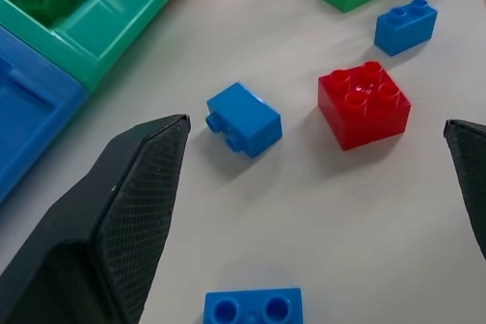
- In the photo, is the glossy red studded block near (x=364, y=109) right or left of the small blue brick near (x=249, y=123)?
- Right
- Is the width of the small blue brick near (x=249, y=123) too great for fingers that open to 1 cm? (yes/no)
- Yes
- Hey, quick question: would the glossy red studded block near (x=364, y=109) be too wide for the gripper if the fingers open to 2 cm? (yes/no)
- Yes
